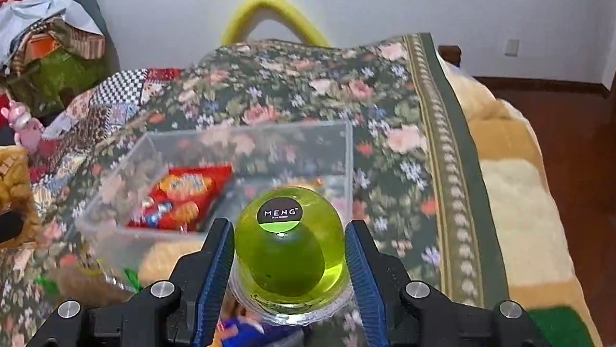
The round black label @ (279, 213) is approximately 1.6 cm in width.
Depth-wise, of the floral bedspread @ (421, 199) and the round black label @ (279, 213), the nearer is the round black label.
